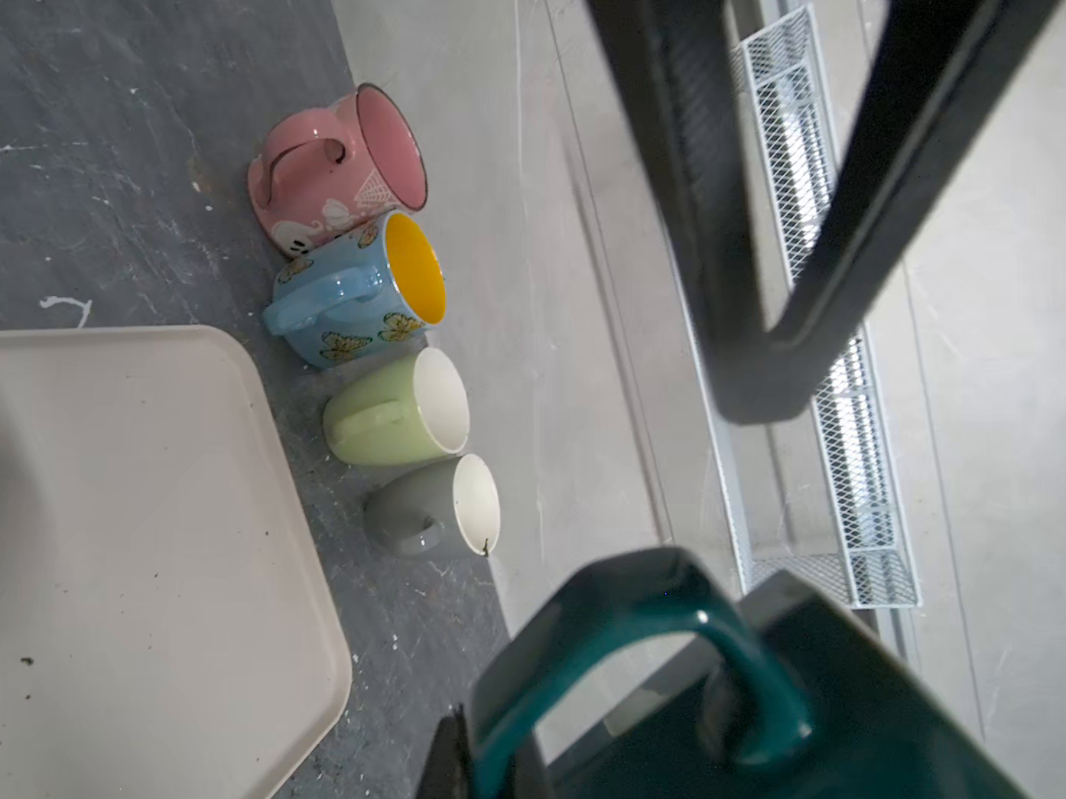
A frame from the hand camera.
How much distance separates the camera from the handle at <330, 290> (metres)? 0.332 metres
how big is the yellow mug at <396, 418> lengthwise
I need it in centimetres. 12.1 centimetres
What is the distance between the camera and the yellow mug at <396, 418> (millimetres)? 383 millimetres
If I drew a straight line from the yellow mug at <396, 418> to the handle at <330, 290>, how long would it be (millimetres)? 96 millimetres
